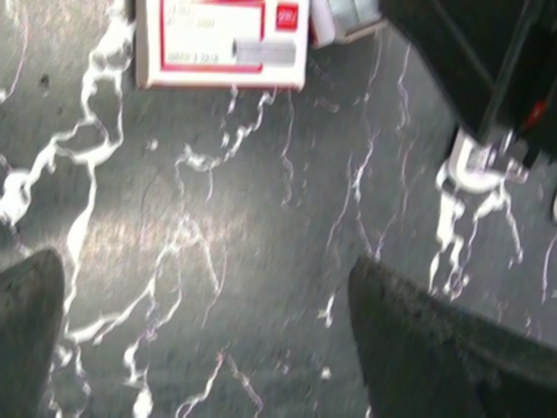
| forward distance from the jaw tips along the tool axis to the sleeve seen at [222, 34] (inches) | 4 |
